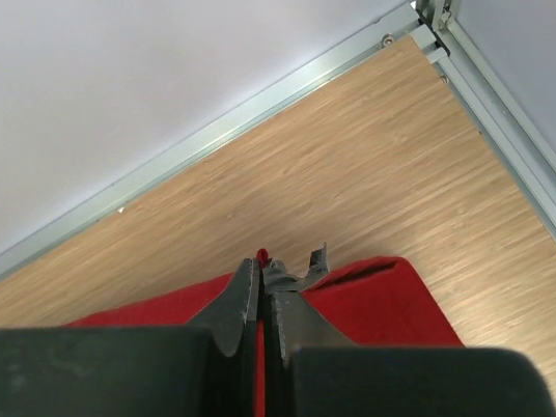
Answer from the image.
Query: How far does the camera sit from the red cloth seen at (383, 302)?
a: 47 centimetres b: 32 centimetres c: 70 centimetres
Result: b: 32 centimetres
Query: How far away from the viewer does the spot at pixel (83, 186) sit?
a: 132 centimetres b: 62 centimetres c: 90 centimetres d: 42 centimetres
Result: d: 42 centimetres
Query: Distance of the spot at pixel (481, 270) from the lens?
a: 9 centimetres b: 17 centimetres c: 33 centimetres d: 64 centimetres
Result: c: 33 centimetres
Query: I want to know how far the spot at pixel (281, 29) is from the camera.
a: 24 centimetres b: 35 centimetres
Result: b: 35 centimetres
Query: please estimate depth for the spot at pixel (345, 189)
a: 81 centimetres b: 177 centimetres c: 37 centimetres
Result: c: 37 centimetres
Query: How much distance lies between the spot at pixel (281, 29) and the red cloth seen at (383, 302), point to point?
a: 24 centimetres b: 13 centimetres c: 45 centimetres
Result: a: 24 centimetres
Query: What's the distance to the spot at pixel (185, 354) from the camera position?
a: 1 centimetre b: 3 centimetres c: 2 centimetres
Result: b: 3 centimetres
